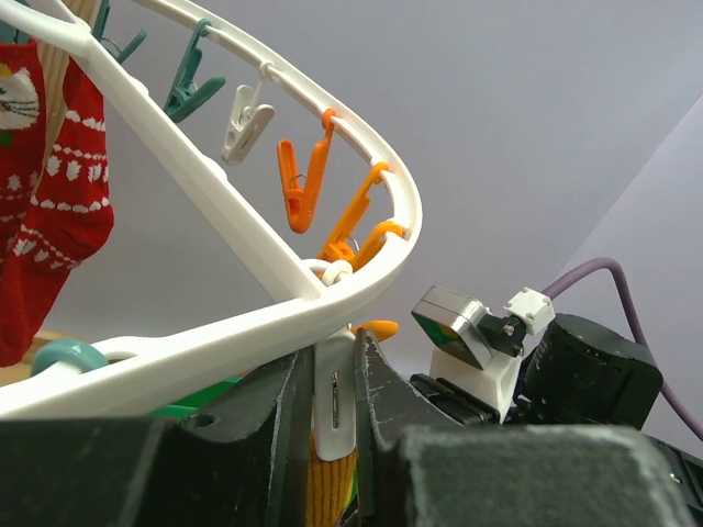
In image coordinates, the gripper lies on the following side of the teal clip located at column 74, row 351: right.
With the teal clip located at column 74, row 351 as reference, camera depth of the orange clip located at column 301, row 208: farther.
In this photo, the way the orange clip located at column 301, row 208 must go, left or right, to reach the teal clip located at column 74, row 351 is left.
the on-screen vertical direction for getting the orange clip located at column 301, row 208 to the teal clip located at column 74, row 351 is down
